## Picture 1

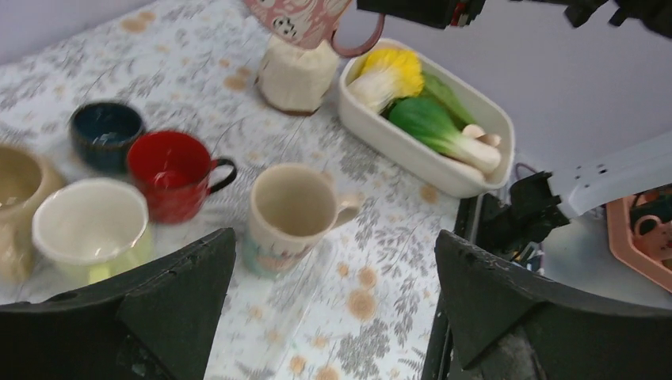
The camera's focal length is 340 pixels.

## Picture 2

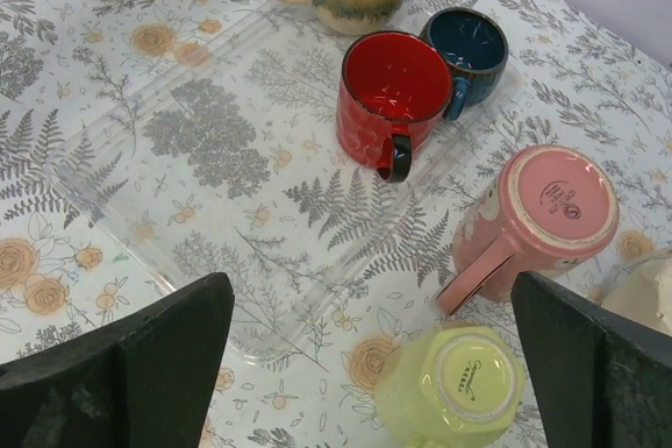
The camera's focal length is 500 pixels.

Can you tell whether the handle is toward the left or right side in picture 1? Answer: Left
